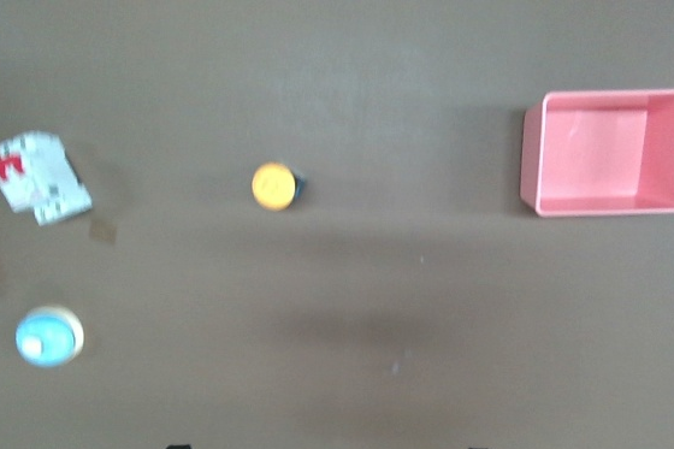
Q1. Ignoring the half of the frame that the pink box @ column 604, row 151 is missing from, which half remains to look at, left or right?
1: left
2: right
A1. 2

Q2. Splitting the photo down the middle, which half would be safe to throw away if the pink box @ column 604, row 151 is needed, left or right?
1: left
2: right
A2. 1

